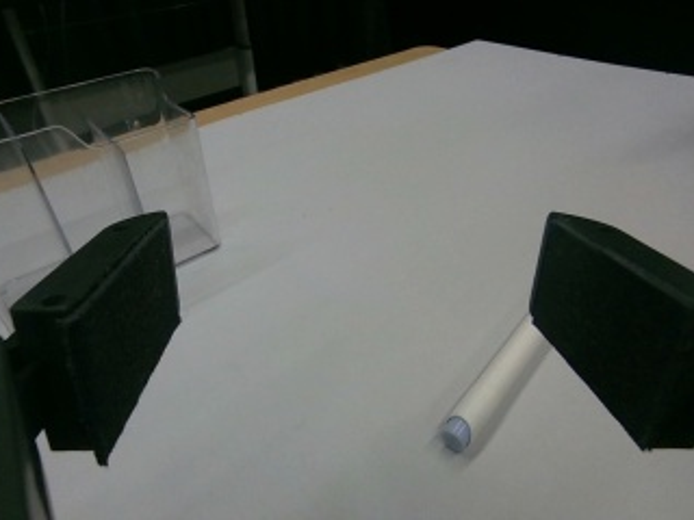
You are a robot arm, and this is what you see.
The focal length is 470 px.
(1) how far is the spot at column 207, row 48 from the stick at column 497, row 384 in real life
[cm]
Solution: 215.4
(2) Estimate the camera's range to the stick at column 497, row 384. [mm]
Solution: 197
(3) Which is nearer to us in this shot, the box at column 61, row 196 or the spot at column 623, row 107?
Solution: box at column 61, row 196
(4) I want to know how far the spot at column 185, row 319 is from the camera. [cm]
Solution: 24.6
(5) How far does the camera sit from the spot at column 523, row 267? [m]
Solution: 0.275
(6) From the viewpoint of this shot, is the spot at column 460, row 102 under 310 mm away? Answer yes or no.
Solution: no
